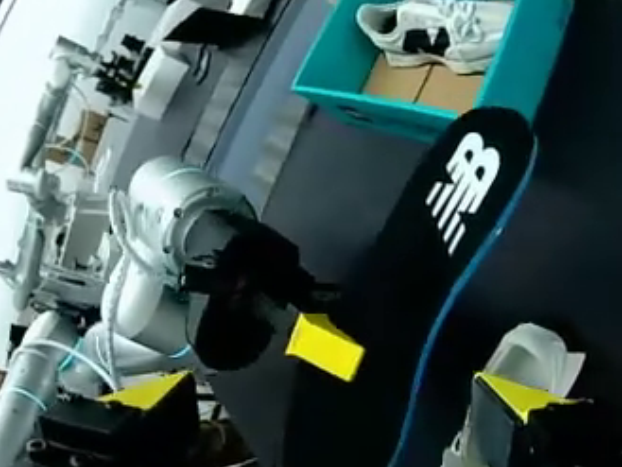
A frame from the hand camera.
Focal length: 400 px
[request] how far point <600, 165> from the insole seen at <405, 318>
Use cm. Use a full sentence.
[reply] Going straight from point <600, 165> to the insole seen at <405, 318> covers 37.2 centimetres.
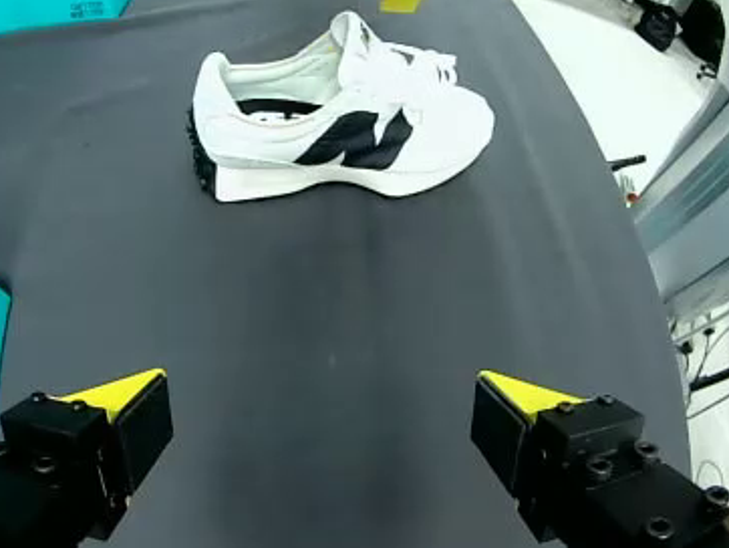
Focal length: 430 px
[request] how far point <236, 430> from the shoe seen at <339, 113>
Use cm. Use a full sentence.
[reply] Going straight from point <236, 430> to the shoe seen at <339, 113> covers 24.4 centimetres.
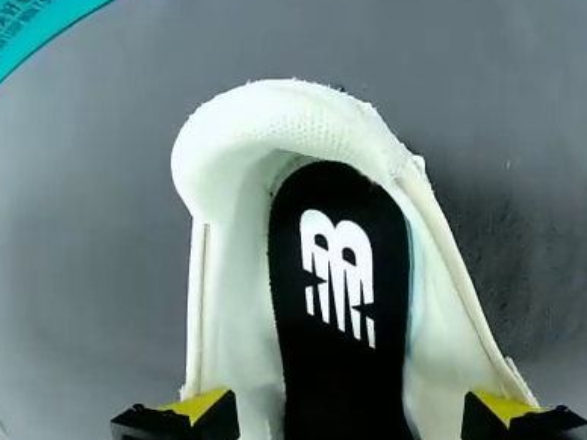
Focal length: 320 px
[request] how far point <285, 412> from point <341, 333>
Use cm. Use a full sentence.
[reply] Going straight from point <285, 412> to point <341, 333> covers 5.4 centimetres.
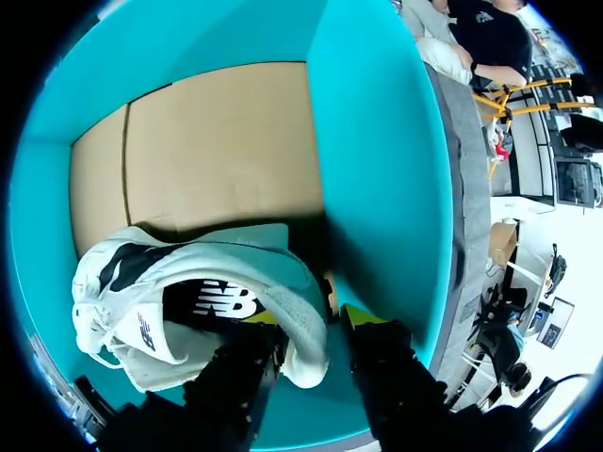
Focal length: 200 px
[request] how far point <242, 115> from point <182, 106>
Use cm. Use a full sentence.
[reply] Going straight from point <242, 115> to point <182, 106> covers 6.8 centimetres.
